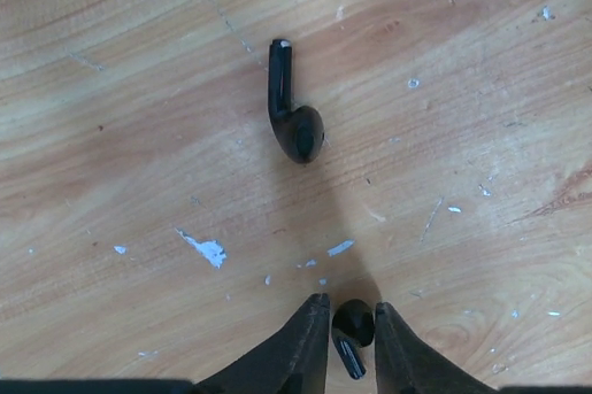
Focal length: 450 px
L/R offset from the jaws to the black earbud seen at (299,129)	0.5 inches to the left
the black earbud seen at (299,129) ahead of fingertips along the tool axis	0.7 inches
